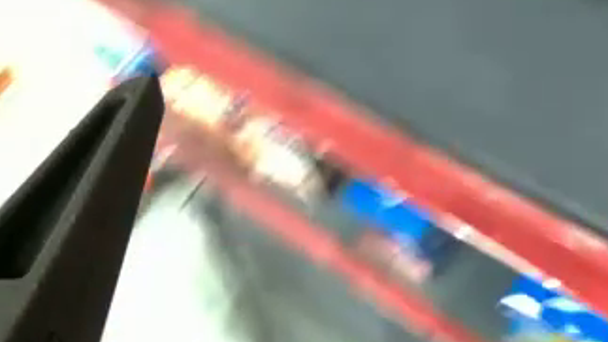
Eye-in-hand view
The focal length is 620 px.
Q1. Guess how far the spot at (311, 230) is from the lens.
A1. 32in.

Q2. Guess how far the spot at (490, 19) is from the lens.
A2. 15in.

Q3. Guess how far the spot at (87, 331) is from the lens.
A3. 4in.

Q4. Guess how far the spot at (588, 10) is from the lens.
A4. 14in.

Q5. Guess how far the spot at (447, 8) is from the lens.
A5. 15in.

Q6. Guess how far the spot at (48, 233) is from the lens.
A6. 4in.

